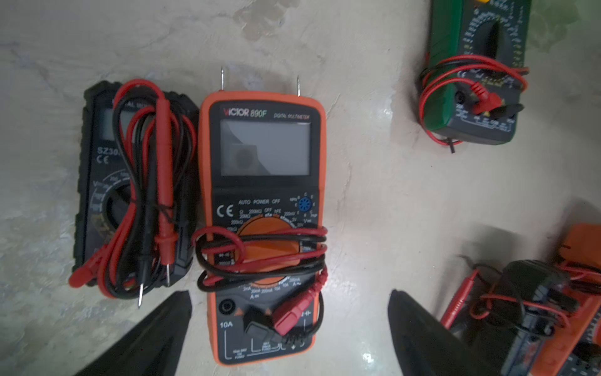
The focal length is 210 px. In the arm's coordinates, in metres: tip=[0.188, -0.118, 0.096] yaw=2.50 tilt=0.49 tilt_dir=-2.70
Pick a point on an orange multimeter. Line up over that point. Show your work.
Orange multimeter: pixel (263, 224)
Spot straight below the gripper: (280, 270)
Gap right in the picture ≈ -0.009 m
Gap up in the picture ≈ 0.026 m
Picture right, in the arm's axes = (cos(yaw), sin(yaw)) = (cos(2.50), sin(2.50)) = (-0.801, 0.598)
Picture up, in the arm's axes = (-sin(yaw), cos(yaw)) = (-0.598, -0.801)
Move = gap right × picture right + gap up × picture up = -0.009 × (-0.801, 0.598) + 0.026 × (-0.598, -0.801) = (-0.008, -0.026) m
New position = tip + move = (0.188, -0.118) + (-0.008, -0.026) = (0.180, -0.144) m
Length of the move = √((-0.008)² + (-0.026)²) = 0.027 m
Lined up before the move (within 0.02 m)? 0.027 ≥ 0.02, so no
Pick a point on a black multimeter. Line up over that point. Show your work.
Black multimeter: pixel (113, 169)
Spot straight below the gripper: (280, 270)
Gap right in the picture ≈ -0.097 m
Gap up in the picture ≈ 0.058 m
Picture right, in the arm's axes = (cos(yaw), sin(yaw)) = (cos(2.50), sin(2.50)) = (-0.801, 0.598)
Picture up, in the arm's axes = (-sin(yaw), cos(yaw)) = (-0.598, -0.801)
Move = gap right × picture right + gap up × picture up = -0.097 × (-0.801, 0.598) + 0.058 × (-0.598, -0.801) = (0.043, -0.104) m
New position = tip + move = (0.188, -0.118) + (0.043, -0.104) = (0.231, -0.222) m
Length of the move = √(0.043² + (-0.104)²) = 0.113 m
Lined up before the move (within 0.02 m)? 0.113 ≥ 0.02, so no
